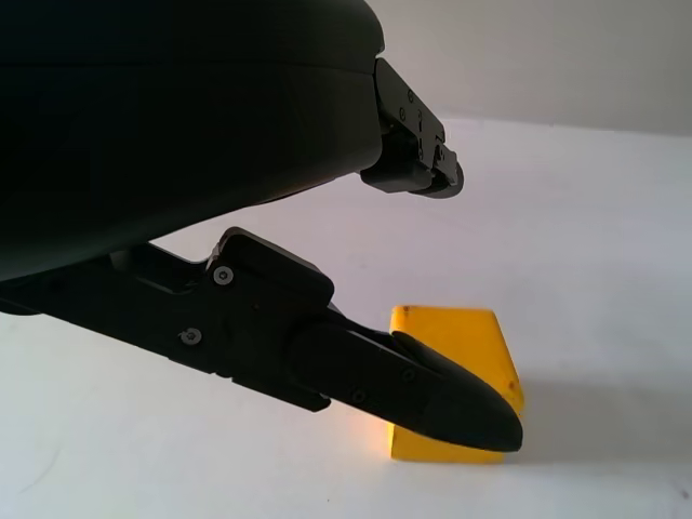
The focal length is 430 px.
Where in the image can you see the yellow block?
(460, 337)

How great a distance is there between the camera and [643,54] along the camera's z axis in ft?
1.037

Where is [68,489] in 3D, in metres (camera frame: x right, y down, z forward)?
(-0.105, 0.089, 0.160)

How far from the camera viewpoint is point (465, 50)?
0.339m

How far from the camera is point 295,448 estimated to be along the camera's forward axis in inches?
6.73

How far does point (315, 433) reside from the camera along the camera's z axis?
175 mm

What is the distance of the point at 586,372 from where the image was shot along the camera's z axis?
19.3 cm

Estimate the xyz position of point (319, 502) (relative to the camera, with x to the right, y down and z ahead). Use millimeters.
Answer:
(-9, 92, 156)

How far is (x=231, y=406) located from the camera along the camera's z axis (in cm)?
18.4

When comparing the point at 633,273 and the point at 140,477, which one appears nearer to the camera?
the point at 140,477

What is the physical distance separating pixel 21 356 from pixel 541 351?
24.9 cm

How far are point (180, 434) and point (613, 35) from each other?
38.3cm

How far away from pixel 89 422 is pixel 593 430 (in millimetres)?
212

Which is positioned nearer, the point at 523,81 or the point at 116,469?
the point at 116,469

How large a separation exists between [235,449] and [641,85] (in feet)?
1.262

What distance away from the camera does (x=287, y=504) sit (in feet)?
0.512

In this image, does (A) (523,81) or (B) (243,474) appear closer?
(B) (243,474)

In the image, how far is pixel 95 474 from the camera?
0.538ft
